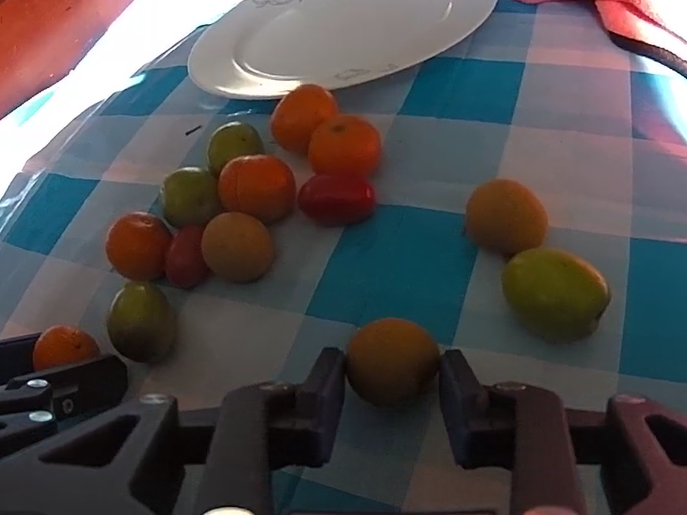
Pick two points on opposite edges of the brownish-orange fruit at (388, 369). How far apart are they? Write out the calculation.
Real size ≈ 2.4 cm
Edge pixels: (376, 406), (405, 319)
Size in pixels = √((405 − 376)² + (406 − 319)²) = 92 px
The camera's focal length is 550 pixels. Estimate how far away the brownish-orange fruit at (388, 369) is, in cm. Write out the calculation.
Depth = focal length × real size ÷ size in pixels = 550 × 2.4 ÷ 92 = 14.3 cm
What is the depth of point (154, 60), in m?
0.383
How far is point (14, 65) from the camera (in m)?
0.378
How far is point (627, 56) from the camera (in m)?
0.269
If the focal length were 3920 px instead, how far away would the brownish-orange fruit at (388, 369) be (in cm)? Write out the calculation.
Depth = focal length × real size ÷ size in pixels = 3920 × 2.4 ÷ 92 = 102.3 cm
